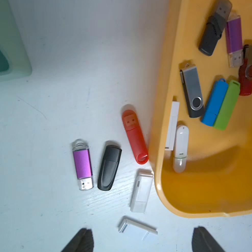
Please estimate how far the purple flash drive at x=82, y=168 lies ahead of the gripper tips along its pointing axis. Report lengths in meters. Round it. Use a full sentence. The gripper's remaining advance to be level with the purple flash drive at x=82, y=168 is 0.09 meters.
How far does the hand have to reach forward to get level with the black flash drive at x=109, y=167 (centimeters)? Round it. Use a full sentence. Ignoring sideways offset, the black flash drive at x=109, y=167 is ahead of the fingertips along the gripper's axis by 10 centimeters.
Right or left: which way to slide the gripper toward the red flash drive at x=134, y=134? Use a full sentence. In this image, the red flash drive at x=134, y=134 sits on the gripper's left.
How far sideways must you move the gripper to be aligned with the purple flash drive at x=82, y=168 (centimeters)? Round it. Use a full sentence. Compared with the fingertips, the purple flash drive at x=82, y=168 sits off to the side by 7 centimeters left.
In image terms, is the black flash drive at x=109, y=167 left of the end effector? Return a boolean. true
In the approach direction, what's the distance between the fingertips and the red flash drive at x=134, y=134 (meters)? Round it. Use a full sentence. The fingertips would draw even with the red flash drive at x=134, y=134 after a forward move of 0.12 meters.
